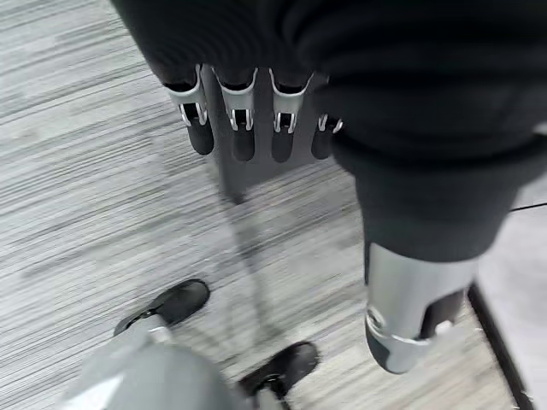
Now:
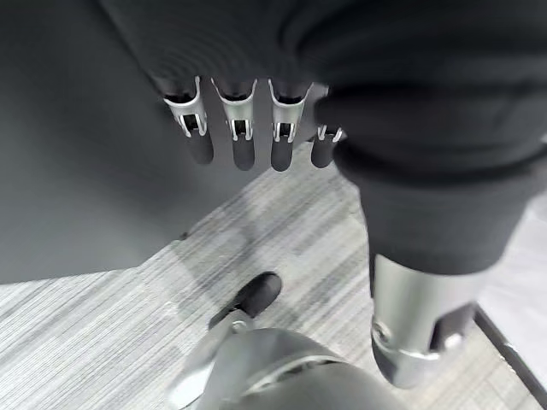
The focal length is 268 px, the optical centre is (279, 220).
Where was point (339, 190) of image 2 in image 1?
hidden
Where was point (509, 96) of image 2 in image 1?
on the gripper
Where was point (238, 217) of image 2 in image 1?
[292, 197]
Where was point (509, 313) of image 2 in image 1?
[538, 359]
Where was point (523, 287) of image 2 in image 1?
out of view
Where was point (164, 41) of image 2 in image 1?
on the gripper
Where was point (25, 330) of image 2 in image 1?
[66, 248]
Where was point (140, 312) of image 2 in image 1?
[180, 261]
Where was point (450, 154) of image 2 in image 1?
on the gripper
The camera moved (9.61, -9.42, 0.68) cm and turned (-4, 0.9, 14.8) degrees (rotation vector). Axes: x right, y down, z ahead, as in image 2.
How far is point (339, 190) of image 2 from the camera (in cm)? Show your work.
Match in image 1: hidden, so can't triangulate
Estimated depth ≈ 65.1 cm
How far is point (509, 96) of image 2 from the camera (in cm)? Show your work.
Match in image 1: it moves with the camera, so can't triangulate
Estimated depth ≈ 4.5 cm
